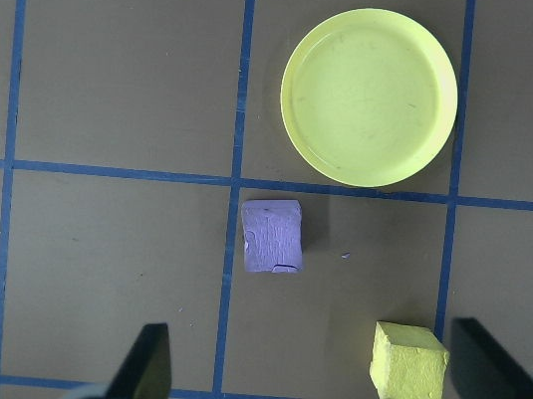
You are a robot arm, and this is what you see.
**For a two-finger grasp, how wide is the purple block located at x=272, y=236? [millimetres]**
59 mm.

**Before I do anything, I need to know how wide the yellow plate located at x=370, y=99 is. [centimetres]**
18.9 cm.

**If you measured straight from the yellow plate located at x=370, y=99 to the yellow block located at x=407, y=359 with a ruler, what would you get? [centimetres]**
26.7 cm.

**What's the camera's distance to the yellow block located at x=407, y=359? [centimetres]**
45.0 cm.

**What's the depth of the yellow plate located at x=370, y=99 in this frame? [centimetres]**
49.9 cm.

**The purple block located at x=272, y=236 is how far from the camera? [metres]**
0.469 m.

